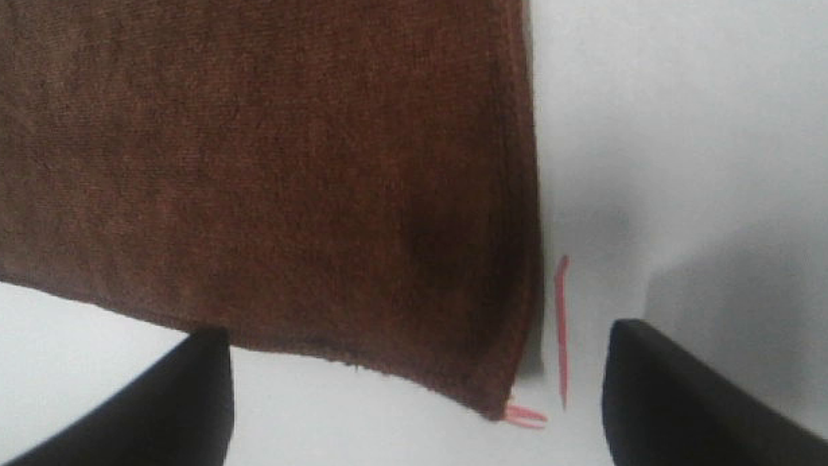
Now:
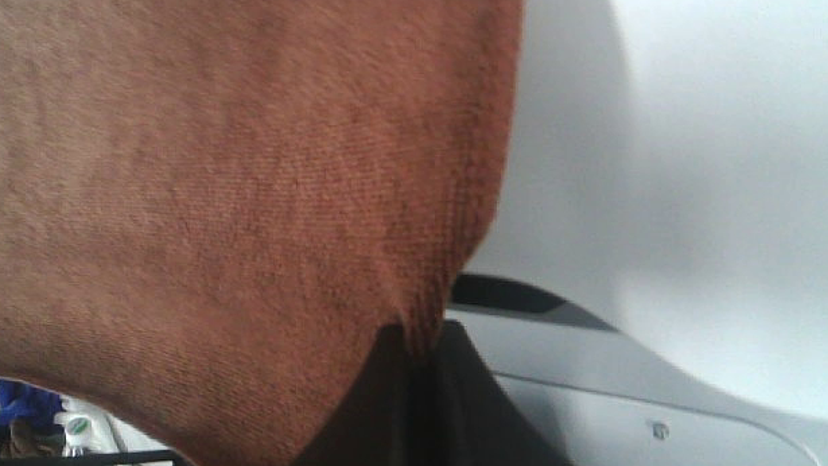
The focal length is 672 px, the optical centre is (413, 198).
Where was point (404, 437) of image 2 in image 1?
on the gripper
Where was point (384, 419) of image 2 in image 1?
on the gripper
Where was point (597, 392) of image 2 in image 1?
out of view
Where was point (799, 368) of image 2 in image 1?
out of view
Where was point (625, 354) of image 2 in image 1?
out of view
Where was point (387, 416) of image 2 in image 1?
on the gripper
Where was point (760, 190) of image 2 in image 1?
out of view
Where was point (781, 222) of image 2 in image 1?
out of view
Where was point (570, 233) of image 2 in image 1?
out of view
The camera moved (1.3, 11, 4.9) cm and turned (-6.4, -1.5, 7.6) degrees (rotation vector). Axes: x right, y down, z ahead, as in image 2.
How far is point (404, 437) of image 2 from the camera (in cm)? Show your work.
Same point in image 1: it moves with the camera, so can't triangulate
Depth ≈ 8.5 cm
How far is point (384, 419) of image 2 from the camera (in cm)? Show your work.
Same point in image 1: it moves with the camera, so can't triangulate
Depth ≈ 8.5 cm
